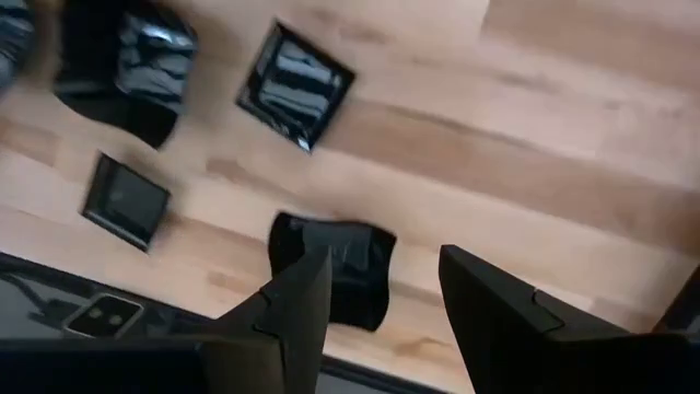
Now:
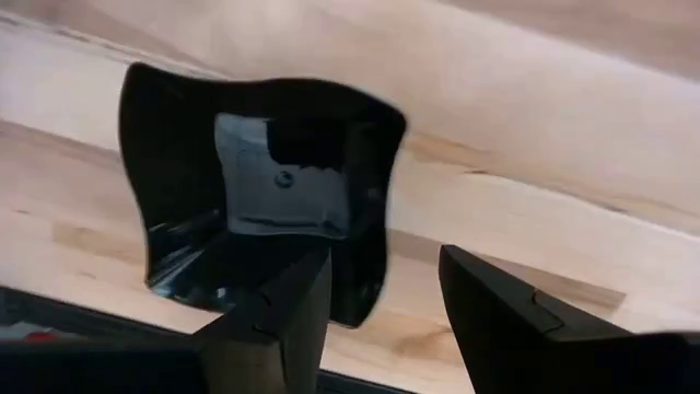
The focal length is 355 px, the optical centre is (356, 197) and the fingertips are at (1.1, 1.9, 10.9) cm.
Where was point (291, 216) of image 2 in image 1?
[340, 272]
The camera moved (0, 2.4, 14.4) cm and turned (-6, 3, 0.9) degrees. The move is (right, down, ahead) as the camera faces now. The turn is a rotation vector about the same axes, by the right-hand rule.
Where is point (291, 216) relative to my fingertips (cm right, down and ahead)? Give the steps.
Same point in image 1: (340, 272)
Lens distortion: small
With the camera's turn undone = (340, 272) rotated by (6, -3, -0.9) degrees = (323, 234)
Disparity in x = 323 - 291 = 32 px
Pixels from centre = 323 - 356 = -33 px
Depth = (focal length * move right - pixels from centre * move ahead) / disparity = (355 * 0 - (-33) * 14.4) / 32 = (0 - (-475.2)) / 32 = 475.2 / 32 = 14.8 cm
Right of the camera = (x - centre x) * depth / focal length = (291 - 356) * 14.8 / 355 = -2.7 cm
Down from the camera = (y - centre y) * depth / focal length = (216 - 197) * 14.8 / 355 = 0.8 cm
From the fingertips = (right, down, depth) - fingertips = (-2.7, 0.8, 14.8) - (1.1, 1.9, 10.9) = (-3.8, -1.1, 3.9) cm
If I closed now, would that point be between the fingertips? no
